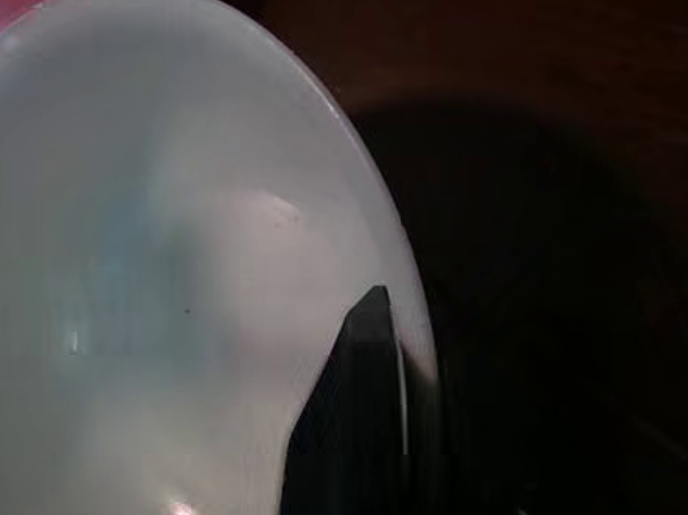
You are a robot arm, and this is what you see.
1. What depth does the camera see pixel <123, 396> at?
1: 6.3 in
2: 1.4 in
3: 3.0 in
1
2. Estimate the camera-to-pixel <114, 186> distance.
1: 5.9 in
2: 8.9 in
1
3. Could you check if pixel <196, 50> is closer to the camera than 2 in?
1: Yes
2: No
2
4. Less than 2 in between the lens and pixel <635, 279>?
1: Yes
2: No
2
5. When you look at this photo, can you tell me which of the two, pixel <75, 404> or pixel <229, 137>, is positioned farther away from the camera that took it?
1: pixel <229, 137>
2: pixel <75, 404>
2
